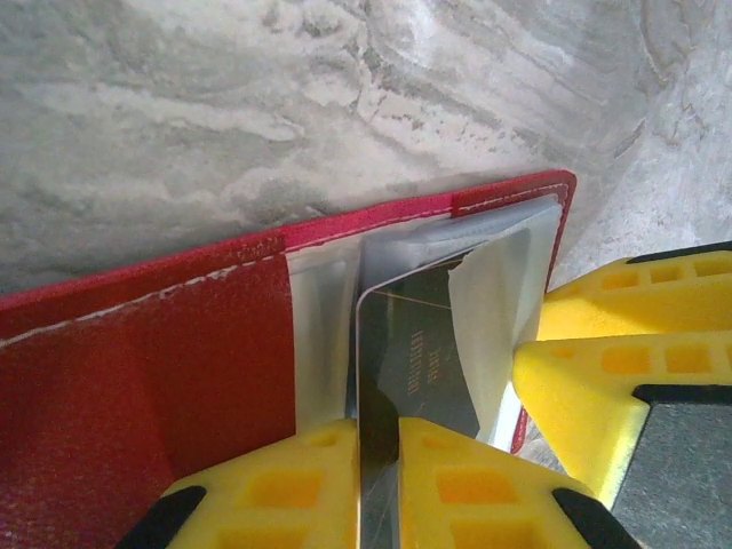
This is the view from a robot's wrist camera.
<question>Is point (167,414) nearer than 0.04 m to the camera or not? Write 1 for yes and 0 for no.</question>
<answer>0</answer>
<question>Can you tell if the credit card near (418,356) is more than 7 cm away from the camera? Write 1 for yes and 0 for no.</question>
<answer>1</answer>
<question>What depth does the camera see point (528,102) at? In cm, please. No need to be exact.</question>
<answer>11 cm</answer>
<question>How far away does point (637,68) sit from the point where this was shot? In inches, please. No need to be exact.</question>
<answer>6 in</answer>
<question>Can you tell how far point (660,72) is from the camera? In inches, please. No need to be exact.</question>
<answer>6 in</answer>
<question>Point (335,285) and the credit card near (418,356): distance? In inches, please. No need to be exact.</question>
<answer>1 in</answer>
